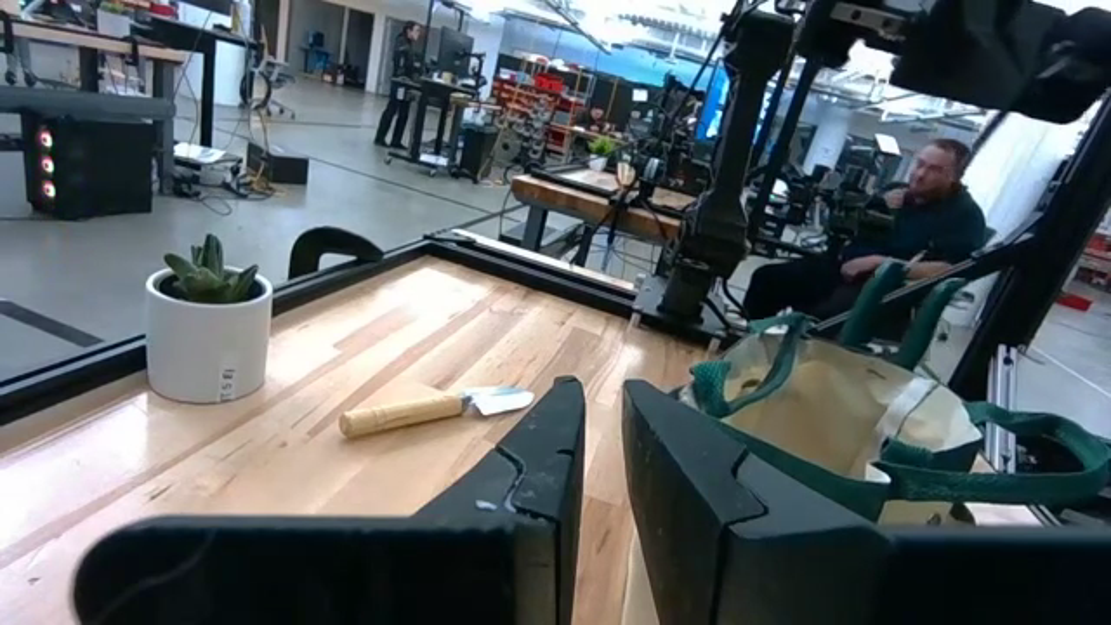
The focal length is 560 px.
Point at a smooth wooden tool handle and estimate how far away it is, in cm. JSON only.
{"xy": [365, 422], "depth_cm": 39.2}
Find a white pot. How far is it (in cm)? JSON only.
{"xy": [205, 337], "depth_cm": 37.7}
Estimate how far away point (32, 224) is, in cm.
312.4
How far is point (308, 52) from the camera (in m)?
5.234
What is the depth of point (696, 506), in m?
0.066
